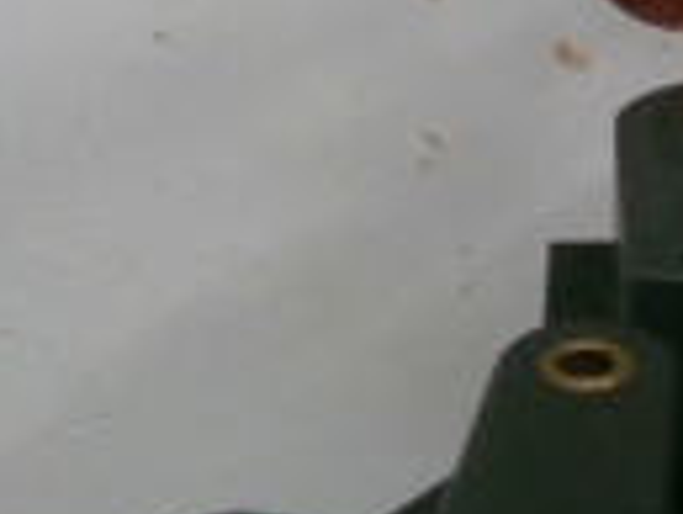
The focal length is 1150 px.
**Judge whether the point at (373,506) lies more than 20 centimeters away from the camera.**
No

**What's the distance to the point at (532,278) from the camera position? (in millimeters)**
141

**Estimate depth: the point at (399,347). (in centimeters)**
13.7

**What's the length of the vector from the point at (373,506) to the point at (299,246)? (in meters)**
0.033

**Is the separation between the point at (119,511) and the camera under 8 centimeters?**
No

